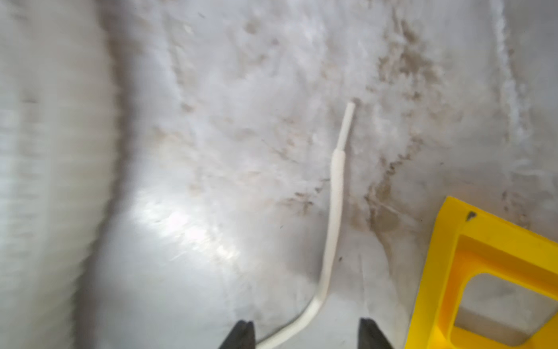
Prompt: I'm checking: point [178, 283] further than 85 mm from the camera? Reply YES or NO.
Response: YES

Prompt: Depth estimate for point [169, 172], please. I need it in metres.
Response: 0.114 m

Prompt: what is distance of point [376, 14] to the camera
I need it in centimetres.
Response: 9.5 cm

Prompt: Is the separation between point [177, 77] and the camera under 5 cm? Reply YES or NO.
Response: NO

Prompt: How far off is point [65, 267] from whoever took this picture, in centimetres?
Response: 11.2 cm

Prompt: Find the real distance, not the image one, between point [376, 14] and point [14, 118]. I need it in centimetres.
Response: 12.1 cm

